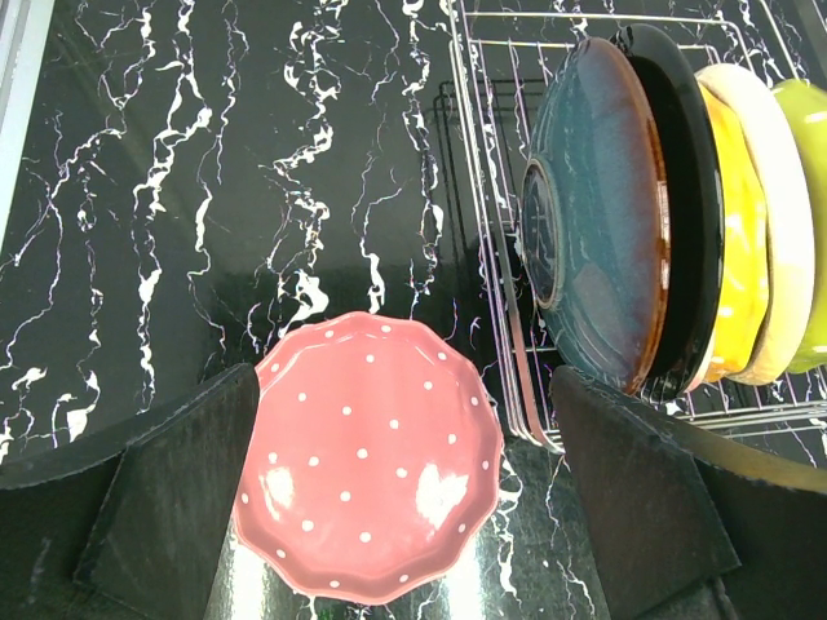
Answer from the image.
Can you confirm whether the gripper is to the right of the dish rack located at (500, 74)?
no
gripper needs to avoid the pink plate located at (368, 485) — move left or right?
right
As seen in the frame, should the pink plate located at (368, 485) be carried up or down to reach the dish rack located at (500, 74)?
up
